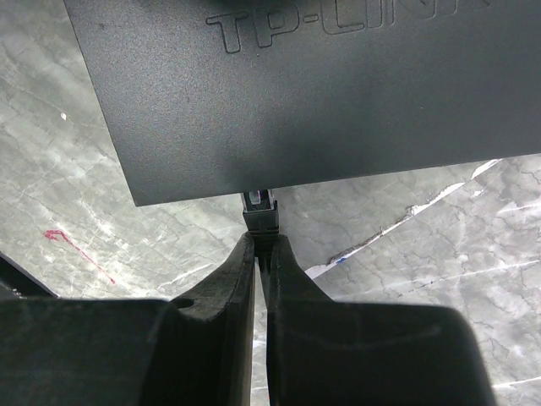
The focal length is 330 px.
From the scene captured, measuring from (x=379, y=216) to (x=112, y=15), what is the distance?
0.393 ft

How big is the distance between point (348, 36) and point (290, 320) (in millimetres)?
86

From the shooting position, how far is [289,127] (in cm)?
10.4

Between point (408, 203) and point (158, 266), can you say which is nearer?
point (408, 203)

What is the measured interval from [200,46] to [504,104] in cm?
9.2

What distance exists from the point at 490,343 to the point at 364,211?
10.2 centimetres

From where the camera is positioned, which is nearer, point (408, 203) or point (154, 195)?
point (154, 195)

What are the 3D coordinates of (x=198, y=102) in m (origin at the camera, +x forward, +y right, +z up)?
(0.102, -0.024, 0.030)

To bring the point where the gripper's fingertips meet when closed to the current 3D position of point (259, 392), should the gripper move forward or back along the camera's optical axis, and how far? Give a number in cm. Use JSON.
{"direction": "forward", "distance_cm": 4.4}

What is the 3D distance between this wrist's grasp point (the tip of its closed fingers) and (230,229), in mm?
17

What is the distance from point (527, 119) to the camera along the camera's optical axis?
0.334 feet

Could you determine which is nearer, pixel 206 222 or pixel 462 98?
pixel 462 98

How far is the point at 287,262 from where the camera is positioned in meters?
0.106

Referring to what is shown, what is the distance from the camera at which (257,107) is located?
10.2 centimetres

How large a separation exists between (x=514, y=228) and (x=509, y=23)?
0.088 meters

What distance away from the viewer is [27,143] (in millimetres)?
140

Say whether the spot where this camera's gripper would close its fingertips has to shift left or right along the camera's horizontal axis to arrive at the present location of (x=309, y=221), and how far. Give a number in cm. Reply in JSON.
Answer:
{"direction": "right", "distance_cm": 2.0}

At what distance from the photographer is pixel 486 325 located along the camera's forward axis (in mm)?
164

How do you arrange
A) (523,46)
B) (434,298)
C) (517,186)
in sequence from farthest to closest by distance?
(434,298), (517,186), (523,46)

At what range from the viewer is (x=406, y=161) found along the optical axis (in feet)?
0.358

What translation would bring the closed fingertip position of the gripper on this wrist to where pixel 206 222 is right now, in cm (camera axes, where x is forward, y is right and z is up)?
(0.0, -2.6, 0.9)

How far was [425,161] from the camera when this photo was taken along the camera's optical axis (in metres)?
0.109

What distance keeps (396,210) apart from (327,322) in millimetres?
119

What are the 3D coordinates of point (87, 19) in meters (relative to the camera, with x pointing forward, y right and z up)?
(0.094, -0.054, 0.052)

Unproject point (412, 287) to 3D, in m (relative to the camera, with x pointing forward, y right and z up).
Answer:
(0.157, 0.065, -0.041)

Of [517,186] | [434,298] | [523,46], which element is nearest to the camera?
[523,46]

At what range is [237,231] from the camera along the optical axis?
0.151 meters
